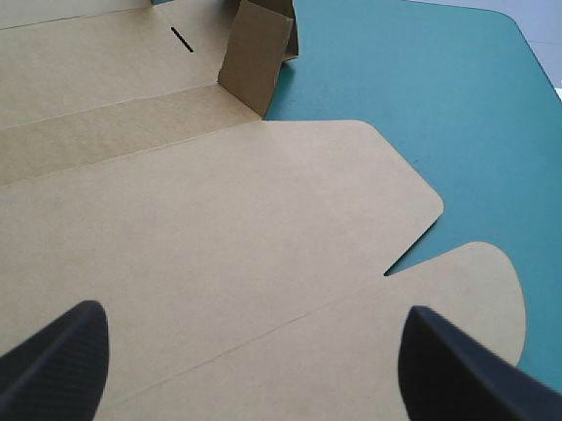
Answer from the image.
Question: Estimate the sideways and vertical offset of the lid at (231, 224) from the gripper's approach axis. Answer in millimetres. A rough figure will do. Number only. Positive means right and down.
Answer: (-16, 69)

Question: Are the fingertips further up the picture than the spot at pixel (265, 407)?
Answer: yes

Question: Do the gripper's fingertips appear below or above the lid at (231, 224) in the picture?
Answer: below

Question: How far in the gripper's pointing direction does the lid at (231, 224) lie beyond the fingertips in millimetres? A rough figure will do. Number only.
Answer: 244

